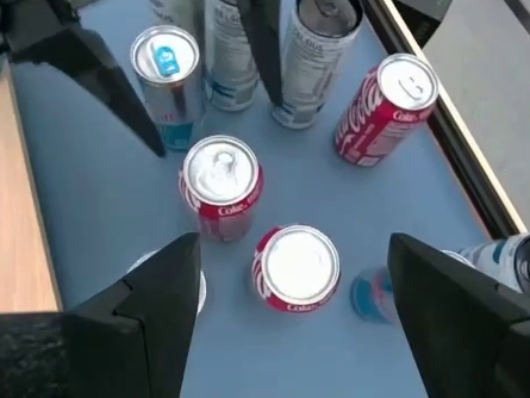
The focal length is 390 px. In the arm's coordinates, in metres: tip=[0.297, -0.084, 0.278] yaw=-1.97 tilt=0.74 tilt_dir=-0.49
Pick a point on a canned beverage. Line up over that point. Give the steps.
Canned beverage: at (295, 262)
Where the gripper would land: (252, 313)
Offset right in the picture ≈ 0.023 m
Offset up in the picture ≈ 0.026 m
Picture right, in the arm's axes = (cos(yaw), sin(yaw)) = (cos(-1.97), sin(-1.97)) = (-0.389, -0.921)
Picture up, in the arm's axes = (-sin(yaw), cos(yaw)) = (0.921, -0.389)
Move = offset right × picture right + offset up × picture up = 0.023 × (-0.389, -0.921) + 0.026 × (0.921, -0.389) = (0.015, -0.031) m
Target = tip + move = (0.297, -0.084) + (0.015, -0.031) = (0.312, -0.115) m
Length of the move = √(0.015² + (-0.031)²) = 0.034 m
Lined up before moving (within 0.02 m)? 0.034 ≥ 0.02, so no
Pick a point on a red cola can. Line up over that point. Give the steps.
Red cola can: at (220, 172)
Where the gripper would land: (252, 313)
Offset right in the picture ≈ -0.031 m
Offset up in the picture ≈ 0.090 m
Picture right, in the arm's axes = (cos(yaw), sin(yaw)) = (cos(-1.97), sin(-1.97)) = (-0.389, -0.921)
Picture up, in the arm's axes = (-sin(yaw), cos(yaw)) = (0.921, -0.389)
Move = offset right × picture right + offset up × picture up = -0.031 × (-0.389, -0.921) + 0.090 × (0.921, -0.389) = (0.095, -0.006) m
Target = tip + move = (0.297, -0.084) + (0.095, -0.006) = (0.392, -0.090) m
Length of the move = √(0.095² + (-0.006)²) = 0.095 m
Lined up before moving (within 0.02 m)? 0.095 ≥ 0.02, so no
